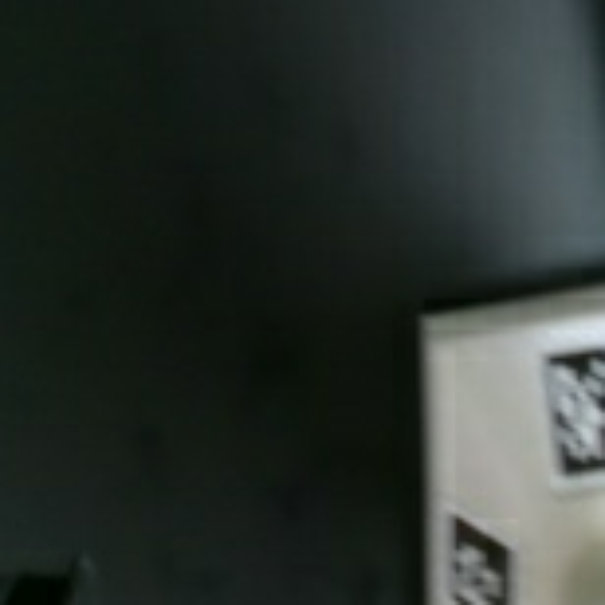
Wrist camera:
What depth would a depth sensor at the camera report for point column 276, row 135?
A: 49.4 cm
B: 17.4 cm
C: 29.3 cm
B: 17.4 cm
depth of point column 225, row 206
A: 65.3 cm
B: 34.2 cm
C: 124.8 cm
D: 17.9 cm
D: 17.9 cm
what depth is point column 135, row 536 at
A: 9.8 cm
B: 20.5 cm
B: 20.5 cm
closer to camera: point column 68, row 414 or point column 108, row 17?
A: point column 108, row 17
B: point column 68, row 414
A: point column 108, row 17
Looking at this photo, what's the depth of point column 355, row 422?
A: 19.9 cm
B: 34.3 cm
A: 19.9 cm
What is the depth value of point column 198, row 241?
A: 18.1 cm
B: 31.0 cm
A: 18.1 cm
